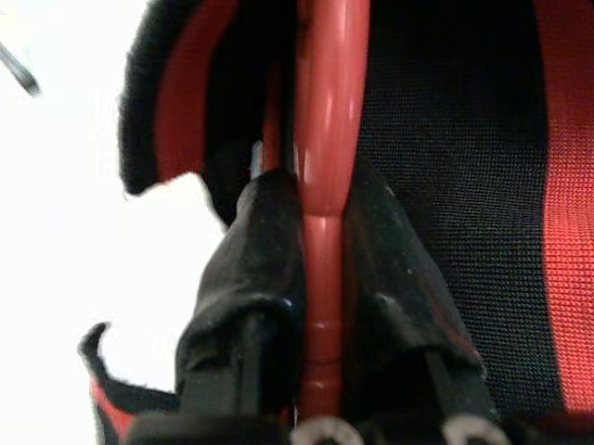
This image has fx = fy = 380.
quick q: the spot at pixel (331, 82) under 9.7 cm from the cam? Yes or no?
yes
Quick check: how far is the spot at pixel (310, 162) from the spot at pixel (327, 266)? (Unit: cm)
1.8 cm
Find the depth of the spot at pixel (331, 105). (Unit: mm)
59 mm
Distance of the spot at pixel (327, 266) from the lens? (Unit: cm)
6.3 cm
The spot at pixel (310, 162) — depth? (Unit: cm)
6.2 cm
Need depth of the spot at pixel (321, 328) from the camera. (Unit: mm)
63 mm
